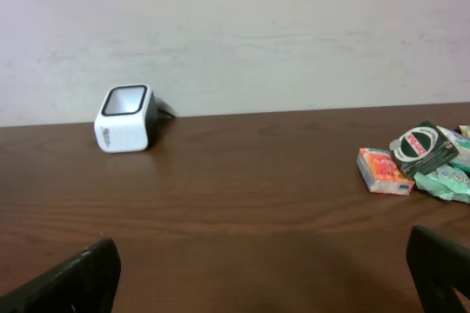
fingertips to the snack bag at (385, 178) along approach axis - 238 millimeters
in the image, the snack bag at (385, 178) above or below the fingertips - Above
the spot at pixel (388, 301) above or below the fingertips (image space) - Below
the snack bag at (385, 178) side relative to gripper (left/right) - Right
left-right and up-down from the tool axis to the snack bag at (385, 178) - 160 millimeters to the right, 101 millimeters down
